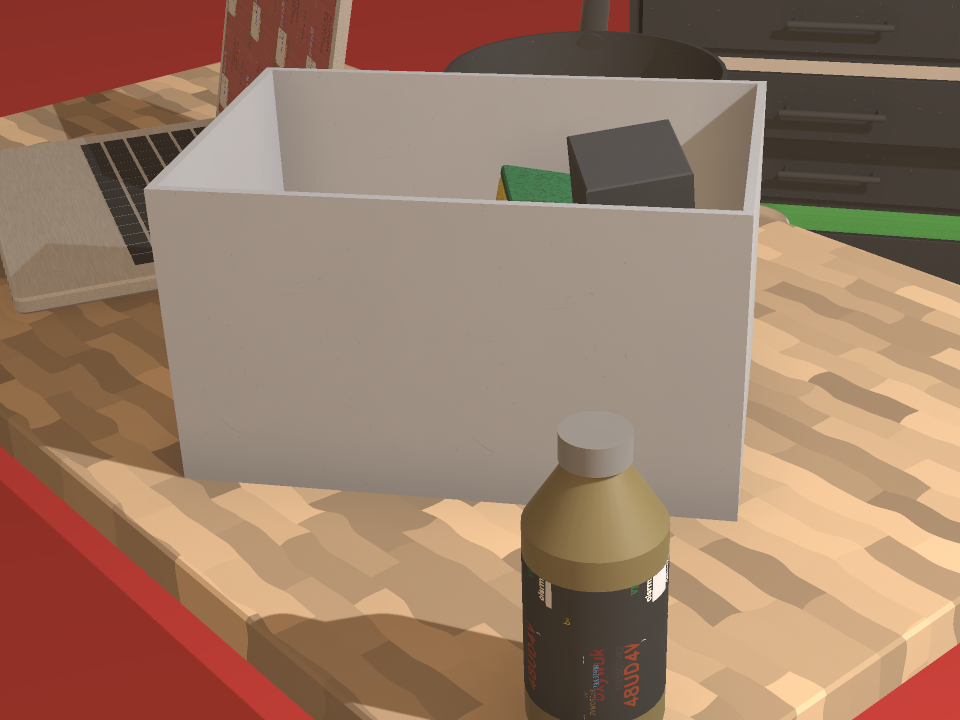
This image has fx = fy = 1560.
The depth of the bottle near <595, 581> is 613 mm.
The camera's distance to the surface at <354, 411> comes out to 816 mm.
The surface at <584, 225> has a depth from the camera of 742 mm.
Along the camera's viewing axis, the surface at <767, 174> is 2545 mm out.
